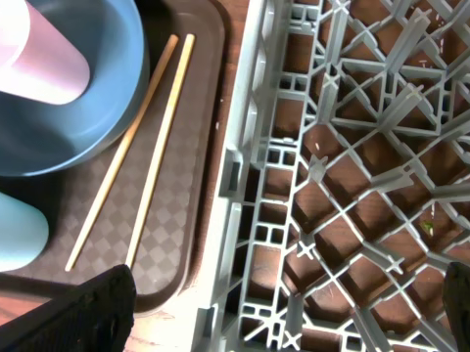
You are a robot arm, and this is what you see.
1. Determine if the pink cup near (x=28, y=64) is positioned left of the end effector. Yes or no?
yes
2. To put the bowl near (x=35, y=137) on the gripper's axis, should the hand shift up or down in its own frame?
down
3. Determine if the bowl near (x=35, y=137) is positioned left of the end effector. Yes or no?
yes
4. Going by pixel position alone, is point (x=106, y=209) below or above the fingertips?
above
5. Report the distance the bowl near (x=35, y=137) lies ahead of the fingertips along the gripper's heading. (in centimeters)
21.7 cm
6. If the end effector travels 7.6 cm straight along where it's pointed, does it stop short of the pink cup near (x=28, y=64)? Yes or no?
yes
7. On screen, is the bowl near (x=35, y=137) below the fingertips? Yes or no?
no
